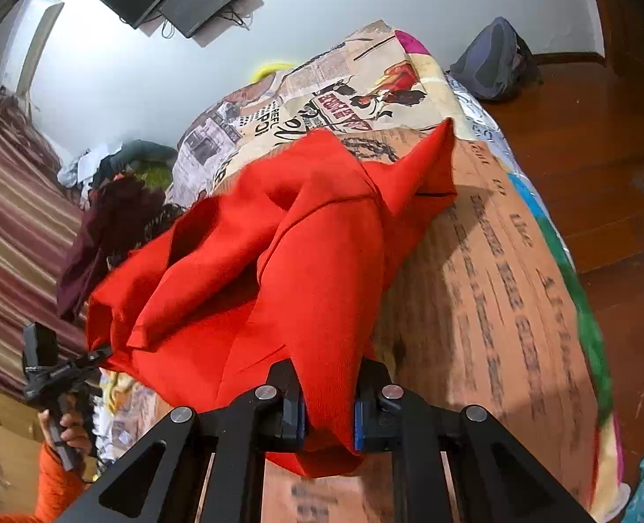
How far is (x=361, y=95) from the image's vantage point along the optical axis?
0.48 metres

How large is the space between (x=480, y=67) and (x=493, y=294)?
4.104ft

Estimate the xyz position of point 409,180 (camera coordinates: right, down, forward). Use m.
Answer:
(0.049, -0.046, 0.143)

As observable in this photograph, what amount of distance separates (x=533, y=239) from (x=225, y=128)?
0.75 metres

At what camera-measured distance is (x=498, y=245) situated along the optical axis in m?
0.17

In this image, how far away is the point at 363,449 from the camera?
6.3 cm

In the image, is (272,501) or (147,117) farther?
(147,117)

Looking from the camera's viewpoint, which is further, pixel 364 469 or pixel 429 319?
pixel 429 319

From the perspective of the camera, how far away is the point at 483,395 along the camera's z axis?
0.11 meters

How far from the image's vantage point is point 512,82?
0.80 meters

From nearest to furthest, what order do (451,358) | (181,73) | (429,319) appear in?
(451,358), (429,319), (181,73)

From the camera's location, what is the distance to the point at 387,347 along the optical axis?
156mm

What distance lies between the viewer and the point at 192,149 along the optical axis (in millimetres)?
667

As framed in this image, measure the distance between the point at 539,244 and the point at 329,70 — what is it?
0.61 meters

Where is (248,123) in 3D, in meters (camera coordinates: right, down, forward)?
(-0.194, -0.367, 0.638)

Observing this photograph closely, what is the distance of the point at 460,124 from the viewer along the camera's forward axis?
36.3 centimetres

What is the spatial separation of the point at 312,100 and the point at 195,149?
1.178 feet
